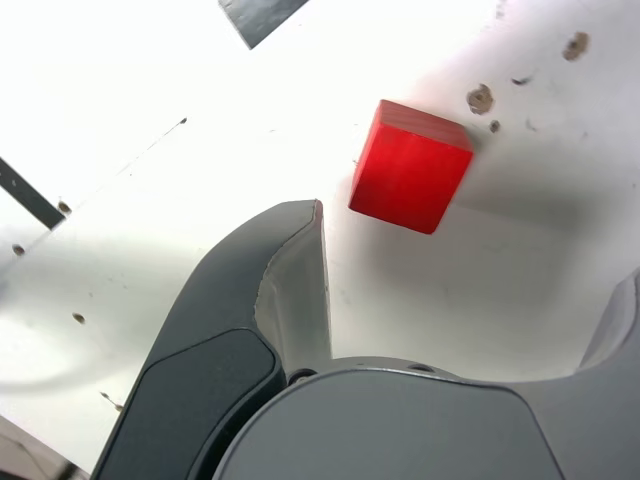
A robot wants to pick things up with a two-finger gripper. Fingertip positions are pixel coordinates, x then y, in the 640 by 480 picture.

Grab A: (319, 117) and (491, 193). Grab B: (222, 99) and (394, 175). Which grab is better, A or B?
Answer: A

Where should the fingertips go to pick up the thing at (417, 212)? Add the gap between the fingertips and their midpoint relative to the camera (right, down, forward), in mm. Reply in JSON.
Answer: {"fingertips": [[343, 137], [469, 177]], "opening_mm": 62, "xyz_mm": [42, -39, 184]}

